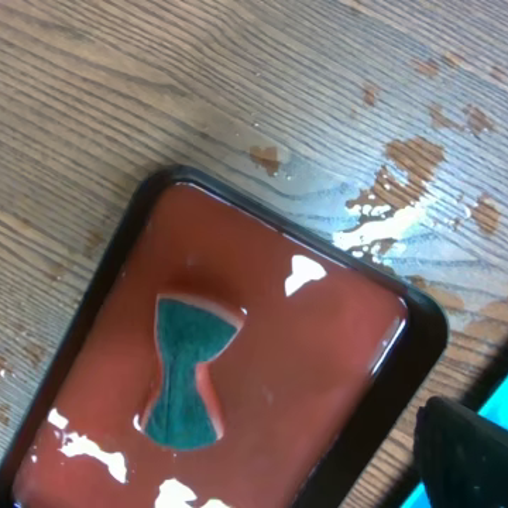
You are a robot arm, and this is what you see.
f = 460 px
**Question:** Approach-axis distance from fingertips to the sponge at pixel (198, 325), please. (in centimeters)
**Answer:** 14.8 cm.

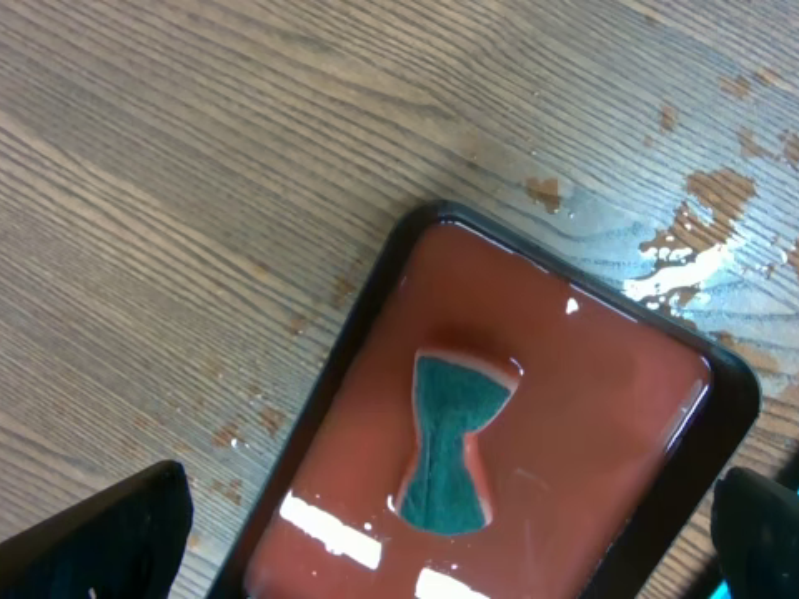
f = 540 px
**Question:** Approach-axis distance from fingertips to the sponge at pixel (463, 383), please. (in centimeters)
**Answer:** 14.8 cm.

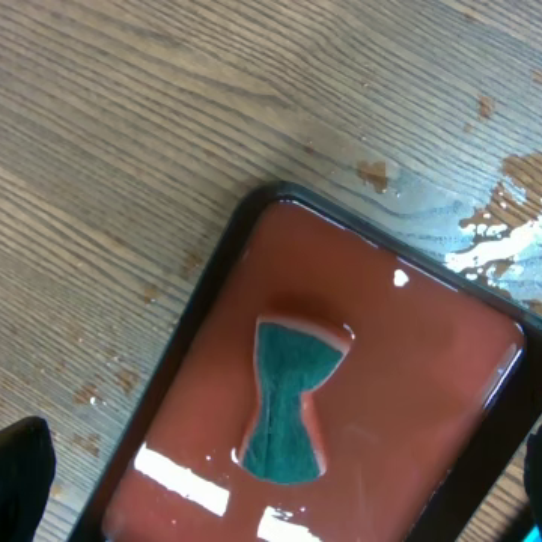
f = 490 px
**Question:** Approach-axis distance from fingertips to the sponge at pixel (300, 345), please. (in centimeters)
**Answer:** 14.8 cm.

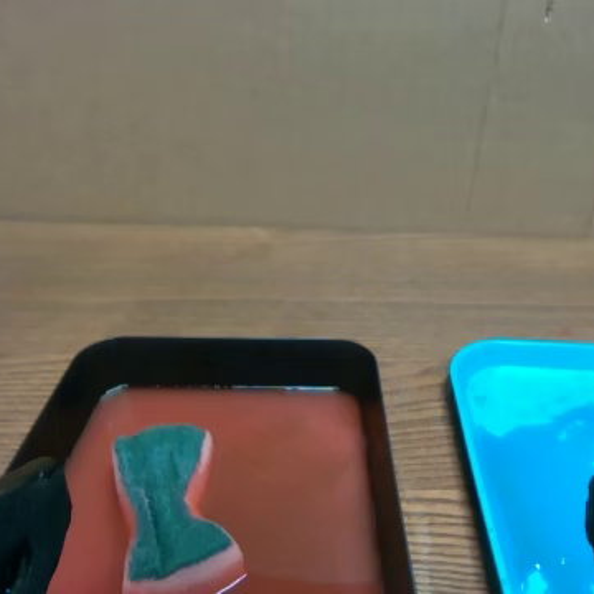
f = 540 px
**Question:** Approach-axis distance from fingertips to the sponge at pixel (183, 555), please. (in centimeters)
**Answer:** 8.6 cm.

